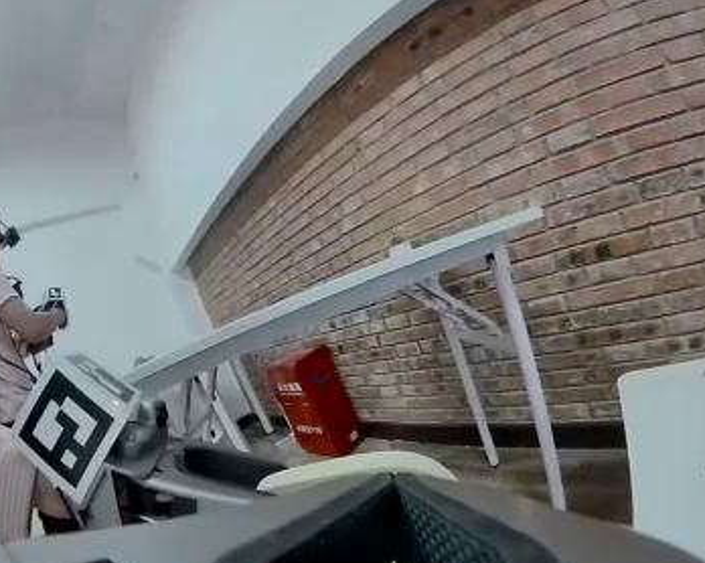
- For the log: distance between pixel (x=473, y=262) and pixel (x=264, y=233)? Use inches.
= 42.7
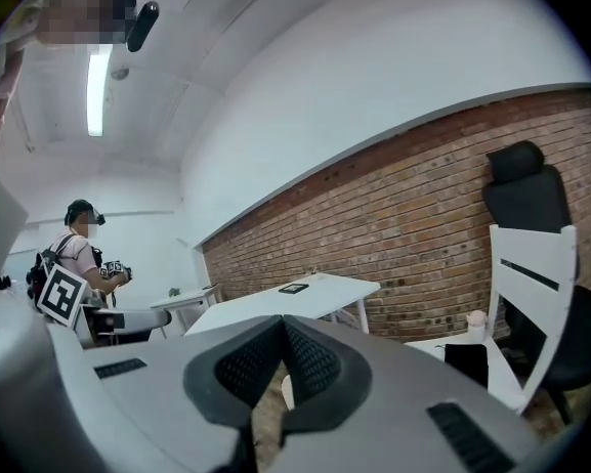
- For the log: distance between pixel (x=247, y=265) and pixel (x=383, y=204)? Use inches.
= 54.7
